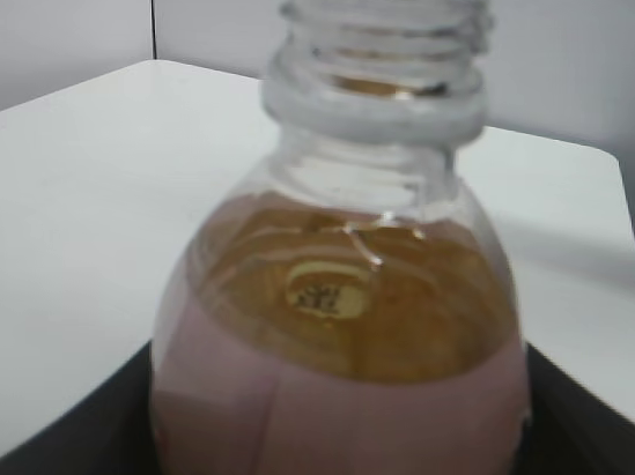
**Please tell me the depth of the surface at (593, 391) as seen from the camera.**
~29.3 cm

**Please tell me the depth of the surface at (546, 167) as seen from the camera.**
~51.2 cm

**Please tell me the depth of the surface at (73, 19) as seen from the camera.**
~60.2 cm

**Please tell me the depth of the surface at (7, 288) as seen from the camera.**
~31.7 cm

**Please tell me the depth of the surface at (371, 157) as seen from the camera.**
~47.6 cm

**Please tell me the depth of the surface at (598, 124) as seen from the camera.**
~55.1 cm

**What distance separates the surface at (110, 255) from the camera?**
~34.9 cm

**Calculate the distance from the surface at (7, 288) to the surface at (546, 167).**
~43.3 cm

